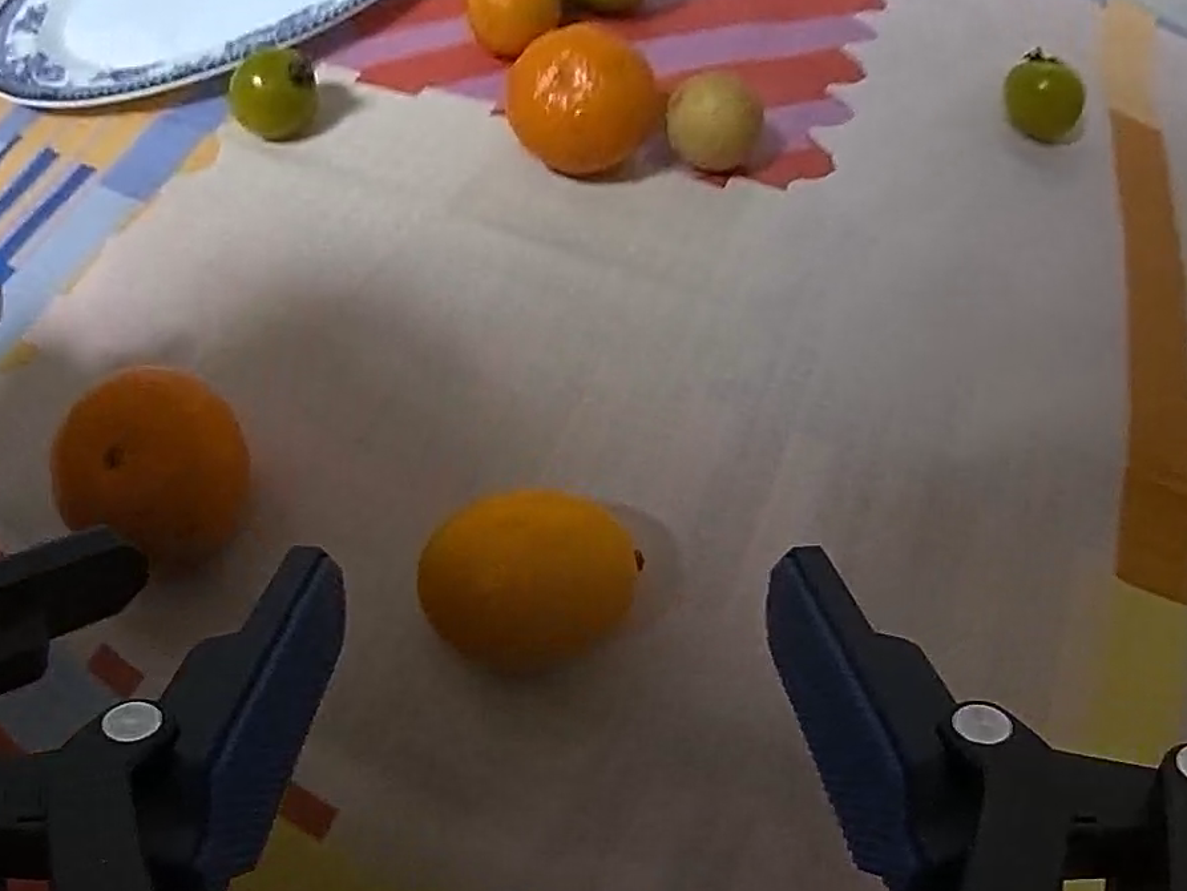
I need the width of the yellowish fruit at (525,579).
1. 2.4 cm 2. 3.7 cm 3. 1.6 cm
2. 3.7 cm
Determine the distance from the yellowish fruit at (525,579) to the green tomato at (274,87).
1. 7.9 cm 2. 17.0 cm
2. 17.0 cm
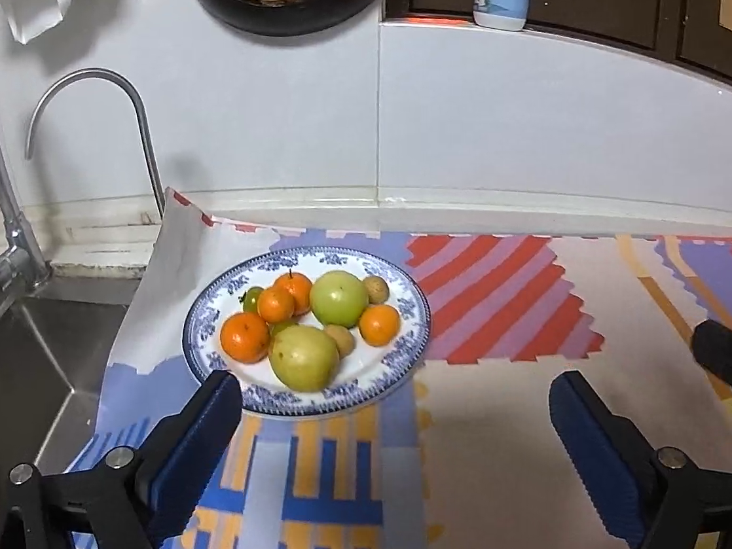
I need the width of the green round fruit at (340,295).
1. 8.0 cm 2. 2.9 cm 3. 4.8 cm 4. 1.8 cm
3. 4.8 cm
Determine the distance from the blue-patterned white plate at (368,372) to the green round fruit at (340,295).
1. 9.7 cm 2. 3.2 cm 3. 4.6 cm 4. 6.7 cm
4. 6.7 cm
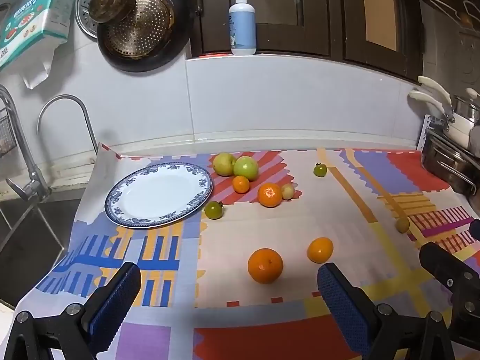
I need the width of the small pale fruit at (222,164).
1. 1.1 cm 2. 4.4 cm 3. 2.2 cm 4. 8.6 cm
2. 4.4 cm
Determine the distance from the green tomato at (213,209) to the small pale fruit at (222,164).
1. 23.8 cm 2. 12.8 cm
2. 12.8 cm
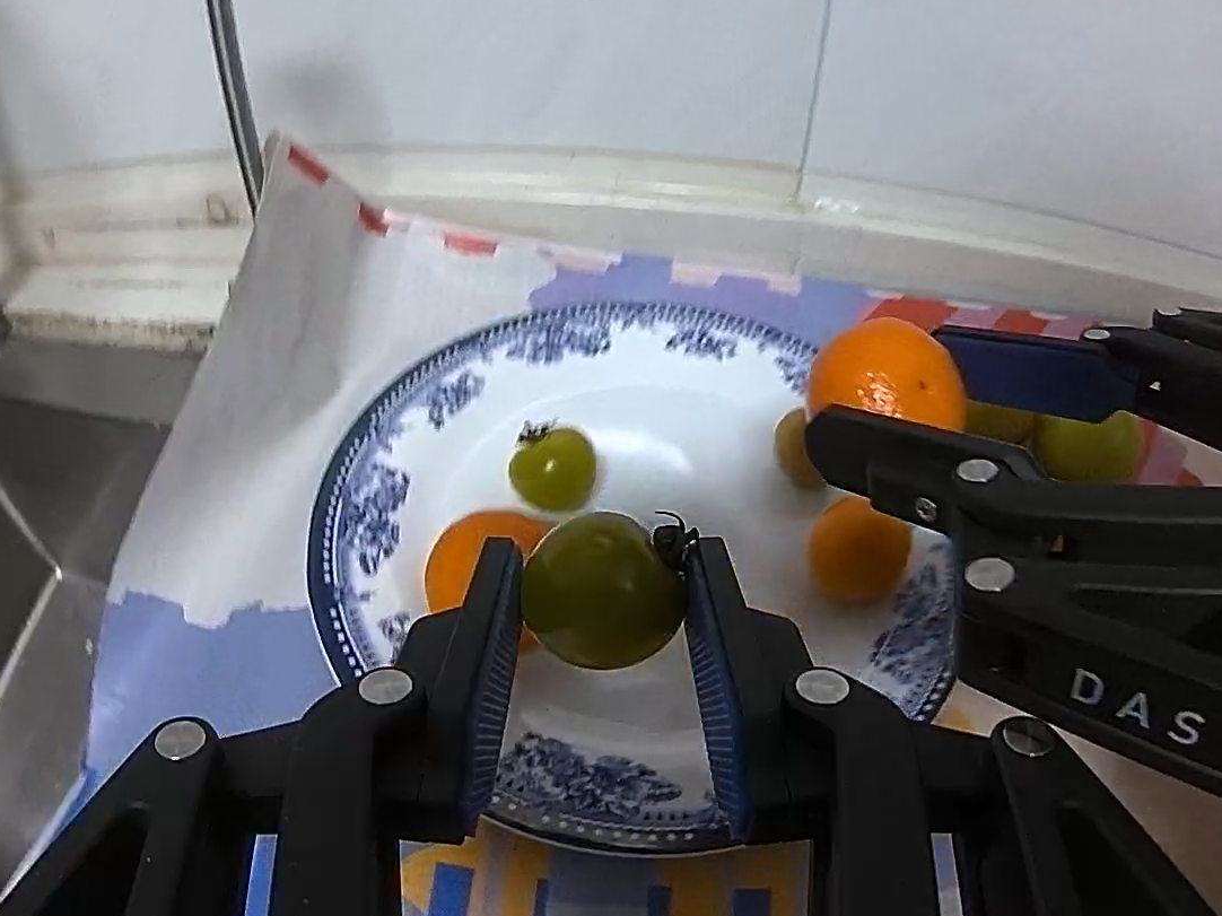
I need the width of the green tomato at (600,600).
1. 2.5 cm 2. 4.7 cm
1. 2.5 cm
Determine the distance from the larger orange at (882,365) to the green tomato at (600,600).
1. 5.8 cm 2. 17.7 cm 3. 8.4 cm 4. 12.2 cm
3. 8.4 cm
